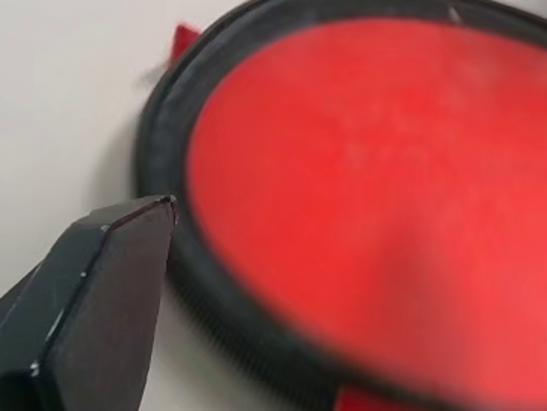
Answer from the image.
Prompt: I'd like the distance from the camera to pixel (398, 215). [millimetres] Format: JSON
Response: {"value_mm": 159}

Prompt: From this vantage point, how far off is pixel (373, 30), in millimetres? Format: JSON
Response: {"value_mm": 208}

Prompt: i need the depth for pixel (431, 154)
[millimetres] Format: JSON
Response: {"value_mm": 176}

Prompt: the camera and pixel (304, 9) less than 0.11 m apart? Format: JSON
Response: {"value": false}

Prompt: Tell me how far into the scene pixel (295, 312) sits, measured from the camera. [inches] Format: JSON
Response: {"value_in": 5.4}

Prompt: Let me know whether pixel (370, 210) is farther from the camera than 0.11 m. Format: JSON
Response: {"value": true}

